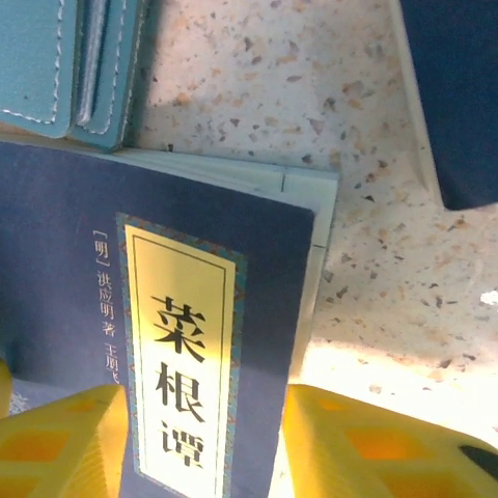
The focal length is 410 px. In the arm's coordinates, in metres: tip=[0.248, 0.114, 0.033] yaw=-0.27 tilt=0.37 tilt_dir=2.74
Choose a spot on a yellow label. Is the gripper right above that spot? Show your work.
Yellow label: at (181, 354)
Going straight down, the gripper lands at: (220, 370)
Offset right in the picture ≈ -0.012 m
Offset up in the picture ≈ 0.002 m
Picture right, in the arm's axes = (cos(yaw), sin(yaw)) = (cos(-0.27), sin(-0.27)) = (0.964, -0.267)
Picture up, in the arm's axes = (-sin(yaw), cos(yaw)) = (0.267, 0.964)
Move = offset right · picture right + offset up · picture up = -0.012 · (0.964, -0.267) + 0.002 · (0.267, 0.964) = (-0.011, 0.005) m
New position = tip + move = (0.248, 0.114) + (-0.011, 0.005) = (0.237, 0.119) m
Distance to move = √((-0.011)² + 0.005²) = 0.012 m
Lined up (within 0.02 m)? 0.012 < 0.02, so yes
